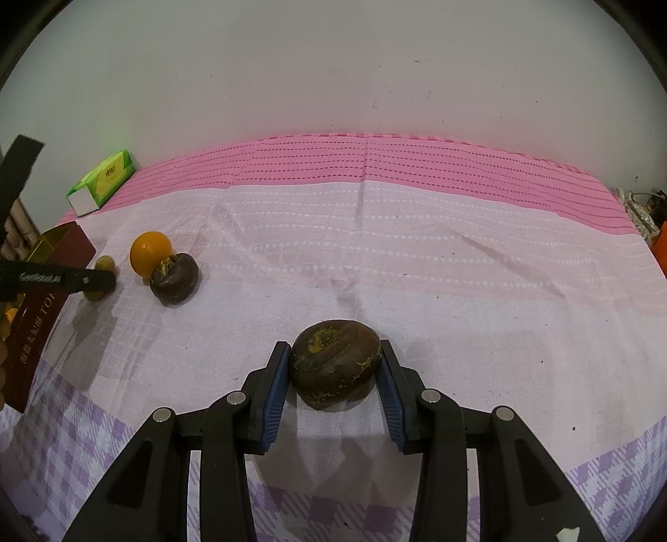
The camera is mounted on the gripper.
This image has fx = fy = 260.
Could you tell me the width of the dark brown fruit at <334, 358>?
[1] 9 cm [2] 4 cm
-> [2]
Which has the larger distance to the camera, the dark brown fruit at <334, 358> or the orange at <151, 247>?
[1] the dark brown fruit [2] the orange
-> [2]
